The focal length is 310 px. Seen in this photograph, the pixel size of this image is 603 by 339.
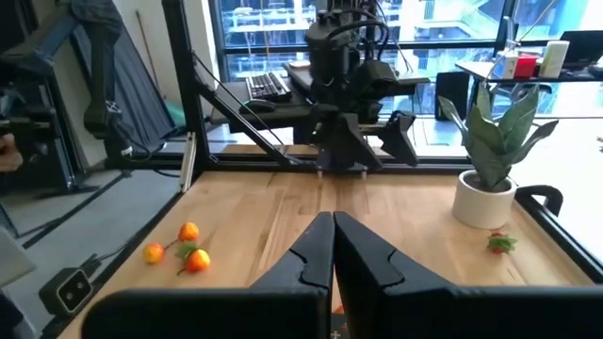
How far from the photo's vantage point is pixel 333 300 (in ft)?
1.37

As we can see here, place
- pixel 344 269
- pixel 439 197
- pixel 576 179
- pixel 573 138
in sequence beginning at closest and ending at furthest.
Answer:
pixel 344 269
pixel 439 197
pixel 576 179
pixel 573 138

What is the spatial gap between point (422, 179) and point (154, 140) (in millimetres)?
3003

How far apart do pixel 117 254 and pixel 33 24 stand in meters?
2.61

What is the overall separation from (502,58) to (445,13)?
61.17 inches

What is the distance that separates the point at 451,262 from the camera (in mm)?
479

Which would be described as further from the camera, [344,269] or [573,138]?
[573,138]

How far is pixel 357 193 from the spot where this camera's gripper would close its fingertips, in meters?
0.58

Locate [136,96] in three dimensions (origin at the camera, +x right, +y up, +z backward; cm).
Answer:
(-162.7, 69.1, -287.5)

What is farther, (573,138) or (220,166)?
(573,138)

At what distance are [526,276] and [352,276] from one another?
50.3cm

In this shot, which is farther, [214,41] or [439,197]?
[214,41]

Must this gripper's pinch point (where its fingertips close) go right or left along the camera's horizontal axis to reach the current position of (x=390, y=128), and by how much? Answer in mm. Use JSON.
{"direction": "right", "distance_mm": 111}

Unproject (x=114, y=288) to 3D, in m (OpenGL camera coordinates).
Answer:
(-0.288, -0.179, -0.450)

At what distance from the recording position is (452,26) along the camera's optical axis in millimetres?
3269

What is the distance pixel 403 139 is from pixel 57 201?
2.76m

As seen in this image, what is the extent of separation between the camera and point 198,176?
779 mm

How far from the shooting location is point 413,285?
0.188 ft

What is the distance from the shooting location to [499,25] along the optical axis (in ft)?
10.48

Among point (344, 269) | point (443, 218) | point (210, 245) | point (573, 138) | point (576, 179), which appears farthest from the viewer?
point (573, 138)

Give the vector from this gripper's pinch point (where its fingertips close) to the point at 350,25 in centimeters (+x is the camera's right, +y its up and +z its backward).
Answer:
(4.7, 20.7, -28.9)

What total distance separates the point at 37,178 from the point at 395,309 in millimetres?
3195

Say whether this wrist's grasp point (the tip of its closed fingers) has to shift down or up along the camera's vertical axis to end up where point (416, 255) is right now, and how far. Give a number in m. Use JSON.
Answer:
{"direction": "down", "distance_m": 0.122}

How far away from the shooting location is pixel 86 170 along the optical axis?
2.62 metres

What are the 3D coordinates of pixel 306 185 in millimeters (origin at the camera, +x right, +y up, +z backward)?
(-1, -37, -717)

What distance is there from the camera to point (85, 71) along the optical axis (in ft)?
7.82

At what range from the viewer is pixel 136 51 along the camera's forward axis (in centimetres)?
297.0
